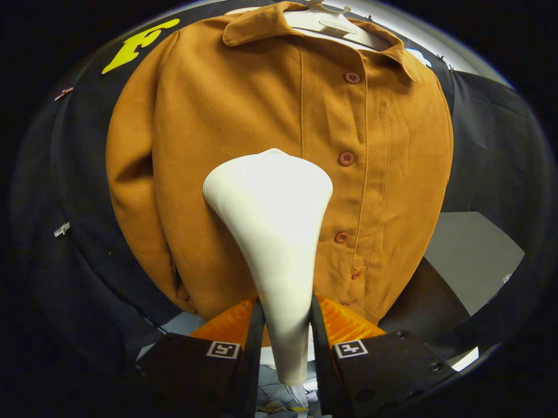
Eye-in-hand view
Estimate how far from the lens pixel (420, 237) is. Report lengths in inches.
8.4

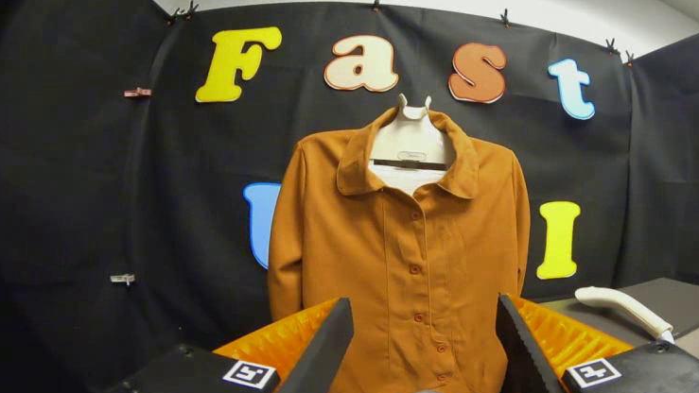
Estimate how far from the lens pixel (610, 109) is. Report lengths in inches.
32.4

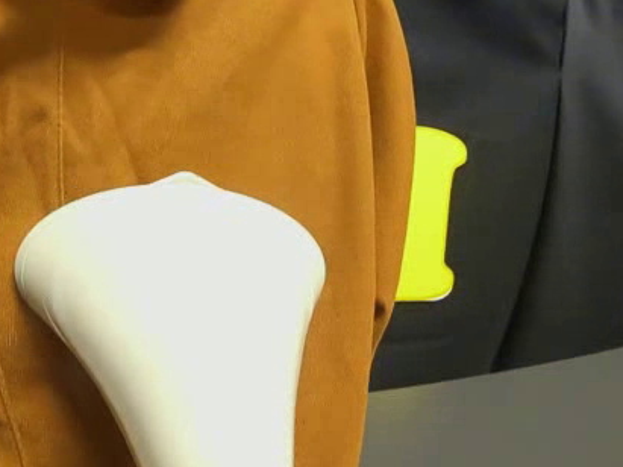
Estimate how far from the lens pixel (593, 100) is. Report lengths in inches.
34.0

